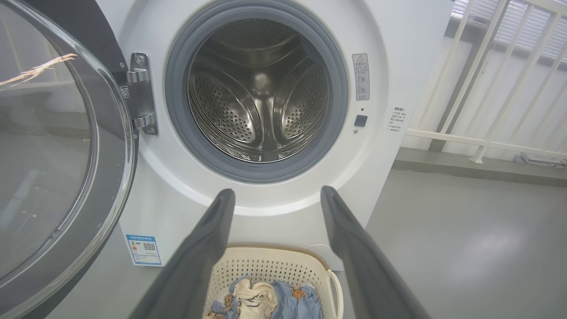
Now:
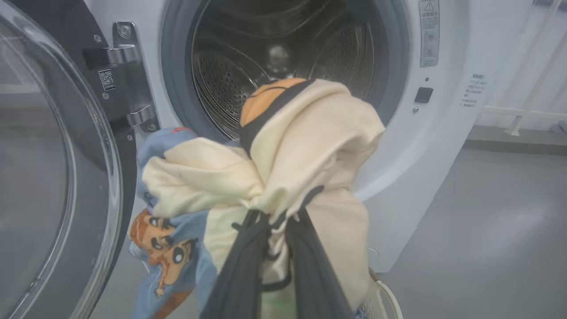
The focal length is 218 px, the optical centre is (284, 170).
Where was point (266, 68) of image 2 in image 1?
[251, 91]
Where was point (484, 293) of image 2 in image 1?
[429, 294]
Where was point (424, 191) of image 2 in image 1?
[367, 197]
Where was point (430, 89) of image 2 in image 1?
[365, 117]
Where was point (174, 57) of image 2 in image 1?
[175, 80]
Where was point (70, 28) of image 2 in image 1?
[105, 58]
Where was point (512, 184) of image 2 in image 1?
[470, 205]
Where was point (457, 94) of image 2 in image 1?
[384, 121]
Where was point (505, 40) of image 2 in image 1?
[417, 84]
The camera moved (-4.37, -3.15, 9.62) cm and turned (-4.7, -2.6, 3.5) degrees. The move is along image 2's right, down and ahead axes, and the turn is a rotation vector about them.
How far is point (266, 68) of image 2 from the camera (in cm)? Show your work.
Same point in image 1: (251, 91)
Lens distortion: small
Corrected for the turn = (251, 91) rotated by (4.7, 2.6, -3.5) degrees = (255, 73)
Shift in x = 255 - 266 = -11 px
Pixels from centre = 255 - 284 = -29 px
Depth = (focal length * move right - pixels from centre * move ahead) / shift = (218 * (-4.37) - (-29) * 9.62) / (-11) = (-952.66 - (-278.98)) / (-11) = -673.68 / (-11) = 61.2 cm
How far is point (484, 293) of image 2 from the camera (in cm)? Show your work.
Same point in image 1: (429, 294)
Lens distortion: too large to triangulate
Depth by eye: about 55.1 cm
